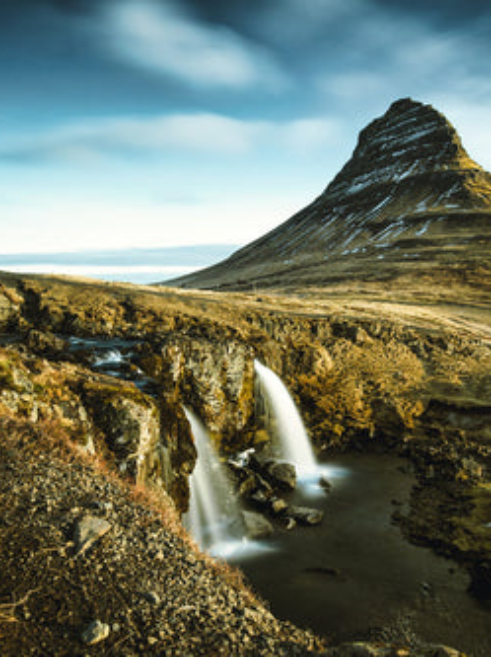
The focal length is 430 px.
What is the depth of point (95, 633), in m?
4.619
